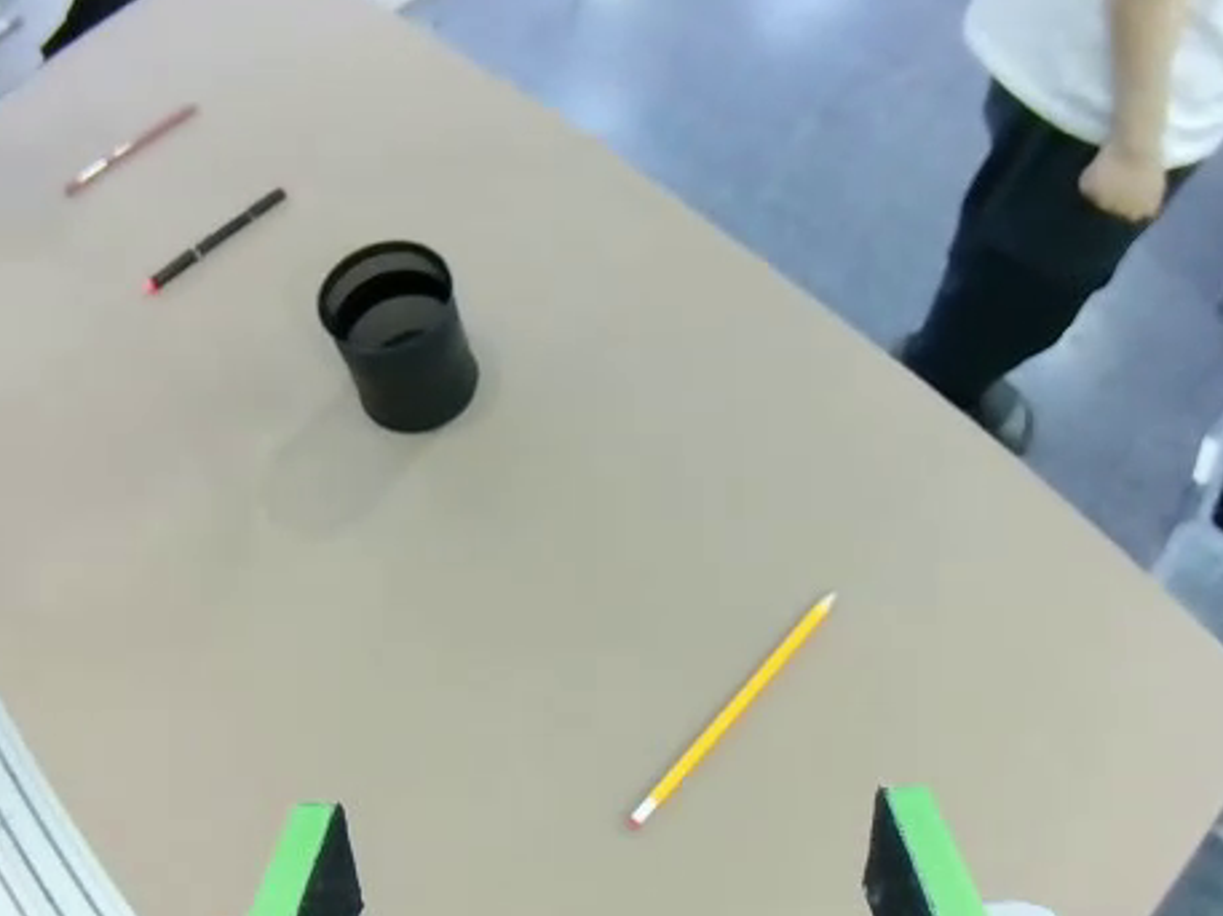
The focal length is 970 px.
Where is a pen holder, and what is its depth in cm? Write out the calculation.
Location: (386, 303)
Edges: (363, 251), (446, 422)
Size in the image = √((446 - 363)² + (422 - 251)²) = 190 px
Physical size ≈ 12.2 cm
Depth = focal length · physical size / size in the image = 970 · 12.2 / 190 = 62.3 cm
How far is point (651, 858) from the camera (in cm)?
51.5
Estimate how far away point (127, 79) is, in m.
0.799
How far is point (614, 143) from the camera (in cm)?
197.9
